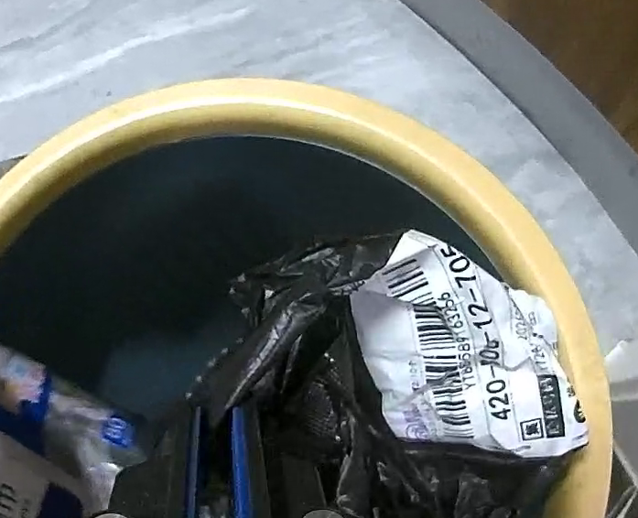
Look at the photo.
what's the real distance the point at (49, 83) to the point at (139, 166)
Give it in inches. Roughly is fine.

17 in.

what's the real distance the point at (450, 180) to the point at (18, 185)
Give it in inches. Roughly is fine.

6 in.

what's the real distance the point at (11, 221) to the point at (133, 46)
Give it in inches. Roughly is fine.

16 in.

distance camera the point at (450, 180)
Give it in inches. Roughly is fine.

7 in.

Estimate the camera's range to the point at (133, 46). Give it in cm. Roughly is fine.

54 cm.

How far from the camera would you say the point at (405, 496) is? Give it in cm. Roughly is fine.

13 cm.

